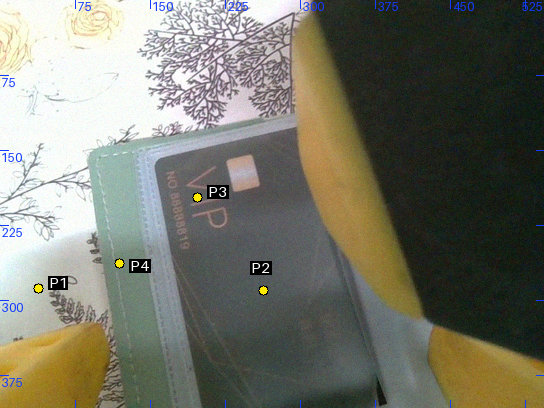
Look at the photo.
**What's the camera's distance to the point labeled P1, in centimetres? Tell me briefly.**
The depth of the point labeled P1 is 11.2 cm.

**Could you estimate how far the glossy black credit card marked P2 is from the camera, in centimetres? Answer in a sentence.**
The distance from the camera to the glossy black credit card marked P2 is 10.2 cm.

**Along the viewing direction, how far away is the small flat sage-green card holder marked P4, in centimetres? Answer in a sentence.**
From the lens, the small flat sage-green card holder marked P4 is about 10.4 cm away.

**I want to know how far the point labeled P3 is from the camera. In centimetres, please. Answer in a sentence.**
The estimated depth of the point labeled P3 from the camera is 10.8 cm.

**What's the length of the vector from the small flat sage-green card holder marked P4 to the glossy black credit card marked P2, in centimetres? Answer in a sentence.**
The distance separating the small flat sage-green card holder marked P4 and the glossy black credit card marked P2 is roughly 4.3 cm.

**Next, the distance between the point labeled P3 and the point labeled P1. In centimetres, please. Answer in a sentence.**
The distance separating the point labeled P3 and the point labeled P1 is roughly 6.0 cm.

